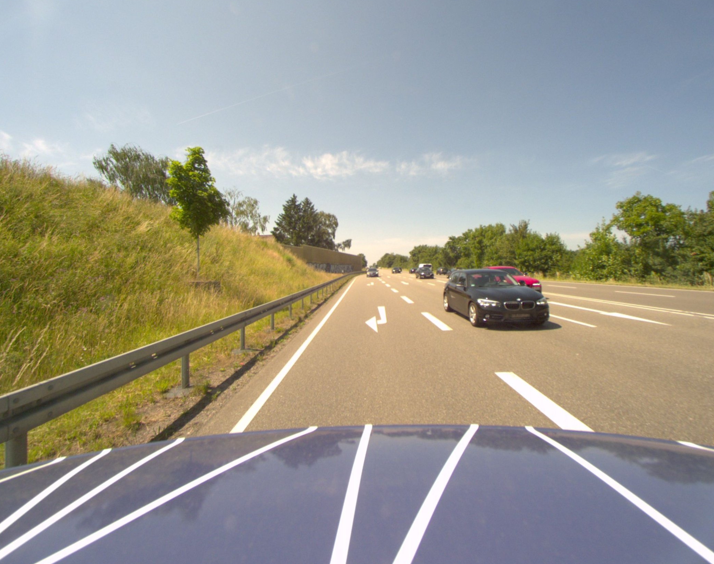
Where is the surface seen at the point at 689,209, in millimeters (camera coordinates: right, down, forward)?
(21396, -4630, 19099)

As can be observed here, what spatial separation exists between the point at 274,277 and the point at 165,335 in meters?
13.3

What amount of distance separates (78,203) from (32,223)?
3.37 metres

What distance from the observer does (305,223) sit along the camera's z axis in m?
69.2

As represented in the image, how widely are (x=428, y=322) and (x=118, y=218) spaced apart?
39.3ft

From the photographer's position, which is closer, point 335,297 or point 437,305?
point 437,305

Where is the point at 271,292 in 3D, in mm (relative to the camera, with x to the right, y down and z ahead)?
(-4296, 482, 16012)

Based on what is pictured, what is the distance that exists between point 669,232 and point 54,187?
34882 mm

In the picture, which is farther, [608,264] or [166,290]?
[608,264]

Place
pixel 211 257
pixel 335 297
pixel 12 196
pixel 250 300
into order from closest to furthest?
pixel 12 196, pixel 250 300, pixel 211 257, pixel 335 297

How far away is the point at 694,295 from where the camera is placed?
13862 millimetres

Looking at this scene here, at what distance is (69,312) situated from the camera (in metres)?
7.23

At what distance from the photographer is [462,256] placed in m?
75.9

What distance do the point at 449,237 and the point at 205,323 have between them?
74.3 metres

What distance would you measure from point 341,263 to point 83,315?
61.9m

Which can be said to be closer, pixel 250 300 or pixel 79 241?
pixel 79 241

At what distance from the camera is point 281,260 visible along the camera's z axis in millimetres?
29626

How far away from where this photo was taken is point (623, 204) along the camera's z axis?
961 inches

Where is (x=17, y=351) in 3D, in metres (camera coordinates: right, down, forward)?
(-5.75, 1.16, 5.59)

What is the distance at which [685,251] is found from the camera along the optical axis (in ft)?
61.7

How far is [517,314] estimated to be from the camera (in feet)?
26.8

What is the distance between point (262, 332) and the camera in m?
8.49

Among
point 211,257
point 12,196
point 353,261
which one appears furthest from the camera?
point 353,261
